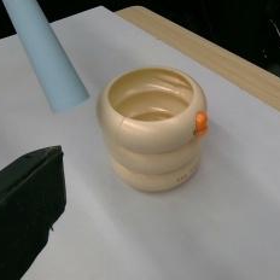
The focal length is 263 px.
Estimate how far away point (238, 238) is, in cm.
24.7
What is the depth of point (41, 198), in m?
0.074
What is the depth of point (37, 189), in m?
0.072
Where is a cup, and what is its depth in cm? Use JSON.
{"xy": [152, 140], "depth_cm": 21.9}
